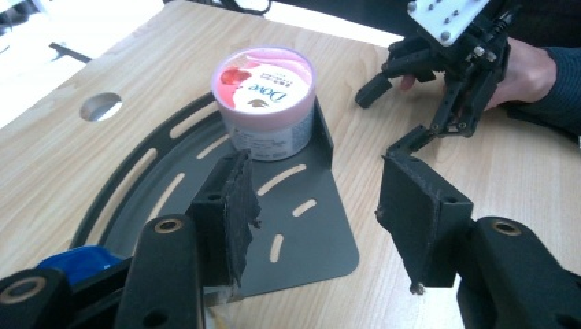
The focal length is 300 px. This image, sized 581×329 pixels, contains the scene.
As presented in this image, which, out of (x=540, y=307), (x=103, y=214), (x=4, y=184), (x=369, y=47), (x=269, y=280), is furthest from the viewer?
(x=369, y=47)

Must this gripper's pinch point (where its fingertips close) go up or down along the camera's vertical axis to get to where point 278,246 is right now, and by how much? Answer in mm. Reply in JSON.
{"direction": "down", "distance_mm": 62}

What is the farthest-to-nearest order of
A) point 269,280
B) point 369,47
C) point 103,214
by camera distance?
point 369,47, point 103,214, point 269,280

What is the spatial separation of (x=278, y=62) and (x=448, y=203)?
0.242 meters

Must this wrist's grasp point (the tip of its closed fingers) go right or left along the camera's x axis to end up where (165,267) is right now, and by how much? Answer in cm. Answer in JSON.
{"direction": "left", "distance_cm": 3.4}

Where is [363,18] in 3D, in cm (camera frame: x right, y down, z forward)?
(30.1, -60.3, 121.8)

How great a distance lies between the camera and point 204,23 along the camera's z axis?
18.14 inches

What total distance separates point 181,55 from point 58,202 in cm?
24.1

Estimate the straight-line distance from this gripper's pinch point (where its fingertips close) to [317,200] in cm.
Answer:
16.8

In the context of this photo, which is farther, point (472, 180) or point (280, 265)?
point (472, 180)

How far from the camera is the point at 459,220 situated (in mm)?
74

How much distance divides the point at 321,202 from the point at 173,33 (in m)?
0.356

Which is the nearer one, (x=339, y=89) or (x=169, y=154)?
(x=169, y=154)

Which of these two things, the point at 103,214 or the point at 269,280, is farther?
the point at 103,214

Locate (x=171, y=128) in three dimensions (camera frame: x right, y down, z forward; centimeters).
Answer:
(-12.1, -3.8, 30.2)

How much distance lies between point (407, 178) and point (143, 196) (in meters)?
0.269

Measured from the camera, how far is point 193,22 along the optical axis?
464 millimetres

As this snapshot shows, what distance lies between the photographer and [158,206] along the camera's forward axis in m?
0.283

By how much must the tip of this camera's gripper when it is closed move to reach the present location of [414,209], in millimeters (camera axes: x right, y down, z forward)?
(26, 5, -29)

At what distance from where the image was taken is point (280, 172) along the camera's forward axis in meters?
0.299

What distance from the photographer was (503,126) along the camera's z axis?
1.059ft

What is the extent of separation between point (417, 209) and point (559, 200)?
283 mm

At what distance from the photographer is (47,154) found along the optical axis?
327 mm

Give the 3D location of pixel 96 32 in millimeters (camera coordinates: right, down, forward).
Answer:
(-1027, -703, 1560)

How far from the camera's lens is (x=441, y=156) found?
11.92 inches

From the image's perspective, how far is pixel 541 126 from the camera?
321 mm

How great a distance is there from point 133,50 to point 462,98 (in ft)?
1.414
